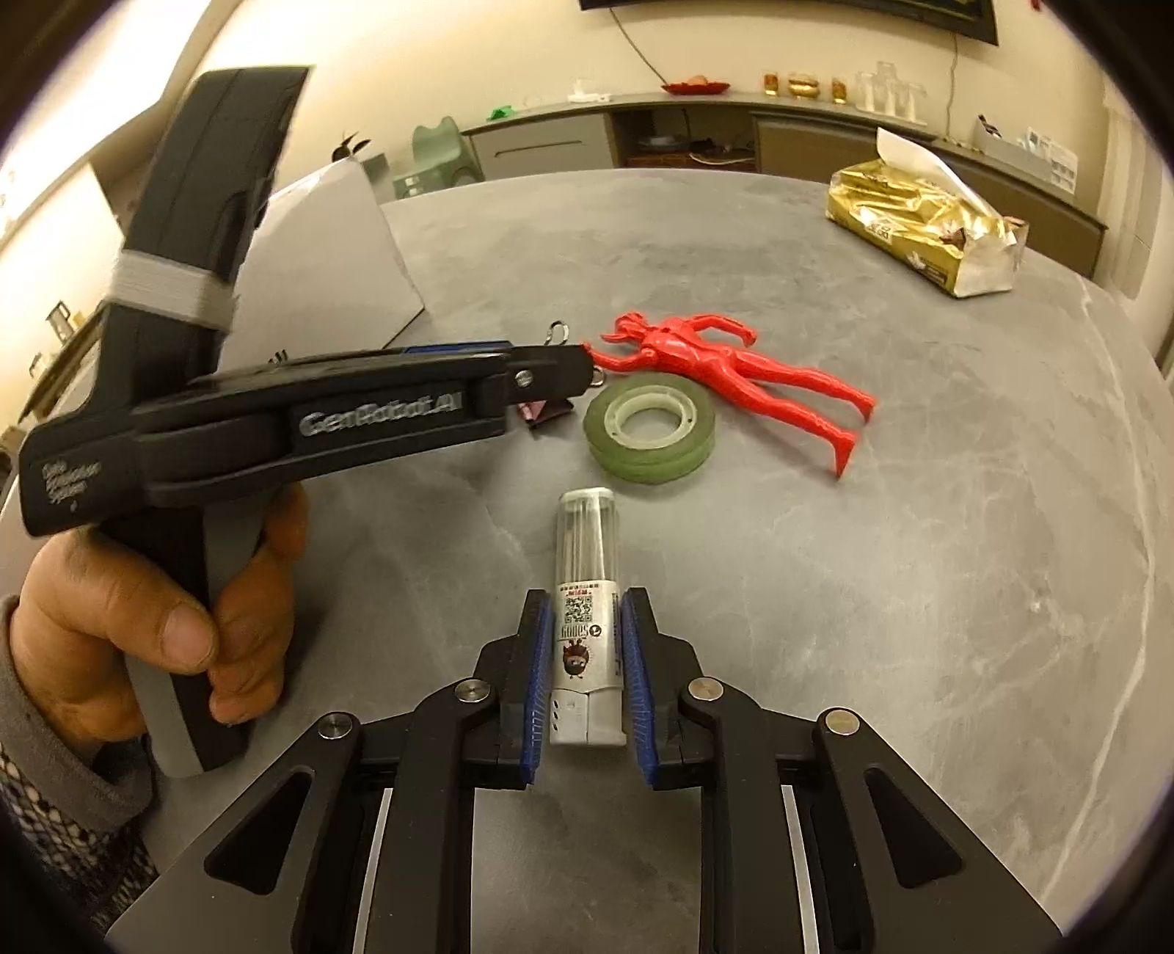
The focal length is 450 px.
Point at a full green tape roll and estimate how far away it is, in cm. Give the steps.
Location: (650, 426)
Opposite edges: (582, 428), (715, 428)
Apparent span = 715 − 582 = 133 px
Physical span ≈ 4.8 cm
Depth = focal length × physical span / apparent span = 450 × 4.8 / 133 = 16.2 cm
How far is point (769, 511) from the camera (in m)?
0.140
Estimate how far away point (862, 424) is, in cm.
15.2
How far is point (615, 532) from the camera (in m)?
0.136
